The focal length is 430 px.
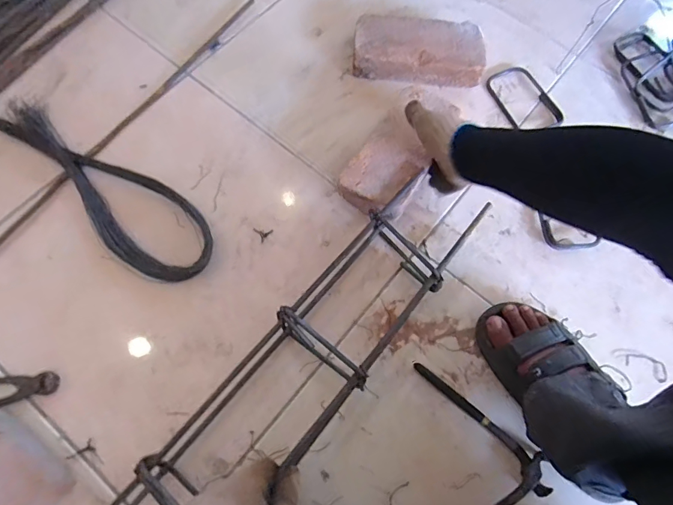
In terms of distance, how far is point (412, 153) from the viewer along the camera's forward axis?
619mm

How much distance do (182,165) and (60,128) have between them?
0.652 feet

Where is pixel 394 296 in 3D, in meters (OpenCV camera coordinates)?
(0.086, 0.065, 0.621)

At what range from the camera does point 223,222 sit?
65.2 centimetres

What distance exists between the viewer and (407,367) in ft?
1.897

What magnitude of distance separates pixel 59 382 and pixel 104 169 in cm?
31.6

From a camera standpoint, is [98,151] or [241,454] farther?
[98,151]

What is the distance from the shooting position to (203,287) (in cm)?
62.1

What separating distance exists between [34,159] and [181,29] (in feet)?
1.117

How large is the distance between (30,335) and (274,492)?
413 mm

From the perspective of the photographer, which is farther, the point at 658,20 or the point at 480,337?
the point at 658,20

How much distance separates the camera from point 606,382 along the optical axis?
19.49 inches

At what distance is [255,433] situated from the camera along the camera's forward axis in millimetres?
558

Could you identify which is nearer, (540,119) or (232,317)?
(232,317)

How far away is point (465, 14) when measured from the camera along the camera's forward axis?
2.700 ft

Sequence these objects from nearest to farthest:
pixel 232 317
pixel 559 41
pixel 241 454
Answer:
pixel 241 454, pixel 232 317, pixel 559 41

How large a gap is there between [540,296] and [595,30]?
1.730 feet

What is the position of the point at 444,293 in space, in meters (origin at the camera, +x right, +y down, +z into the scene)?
(0.160, 0.061, 0.622)

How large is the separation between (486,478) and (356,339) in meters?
0.239

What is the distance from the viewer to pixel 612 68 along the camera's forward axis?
0.751m

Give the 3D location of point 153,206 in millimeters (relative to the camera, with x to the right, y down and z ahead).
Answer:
(-277, -70, 657)

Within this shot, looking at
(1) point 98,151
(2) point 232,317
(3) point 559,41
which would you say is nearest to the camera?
(2) point 232,317

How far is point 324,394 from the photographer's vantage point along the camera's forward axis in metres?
0.575
